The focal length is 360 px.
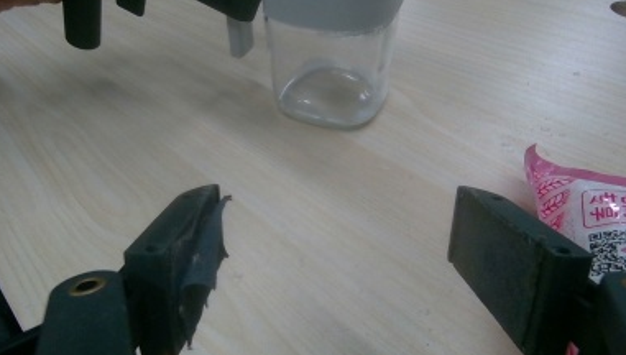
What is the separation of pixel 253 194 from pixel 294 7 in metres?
0.099

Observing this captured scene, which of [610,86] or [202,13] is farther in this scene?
[202,13]

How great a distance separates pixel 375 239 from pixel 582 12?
346 millimetres

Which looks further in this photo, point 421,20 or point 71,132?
point 421,20

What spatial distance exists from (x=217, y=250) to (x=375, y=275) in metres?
0.097

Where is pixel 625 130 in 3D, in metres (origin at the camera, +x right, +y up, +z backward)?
(0.197, 0.029, -0.230)

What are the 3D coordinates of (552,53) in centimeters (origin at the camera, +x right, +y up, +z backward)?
(19.8, 10.2, -30.0)

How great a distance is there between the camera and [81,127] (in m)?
0.249

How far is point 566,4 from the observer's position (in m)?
0.369

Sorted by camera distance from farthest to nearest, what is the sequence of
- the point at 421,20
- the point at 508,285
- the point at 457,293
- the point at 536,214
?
the point at 421,20, the point at 536,214, the point at 457,293, the point at 508,285

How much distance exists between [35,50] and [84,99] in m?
0.124

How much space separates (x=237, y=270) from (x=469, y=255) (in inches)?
4.34

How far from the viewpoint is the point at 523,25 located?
0.338m

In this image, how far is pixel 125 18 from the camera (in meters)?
0.377

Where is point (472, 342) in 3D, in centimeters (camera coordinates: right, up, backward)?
(6.4, -6.7, -14.4)

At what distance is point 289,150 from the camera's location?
0.740ft

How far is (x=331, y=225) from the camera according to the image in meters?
0.185

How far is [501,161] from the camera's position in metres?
0.214

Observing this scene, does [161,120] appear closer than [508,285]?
No

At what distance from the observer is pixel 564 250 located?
0.226 ft

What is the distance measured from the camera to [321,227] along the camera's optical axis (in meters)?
0.184

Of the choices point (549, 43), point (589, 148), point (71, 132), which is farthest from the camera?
point (549, 43)

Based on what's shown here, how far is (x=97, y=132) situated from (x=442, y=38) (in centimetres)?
29.3
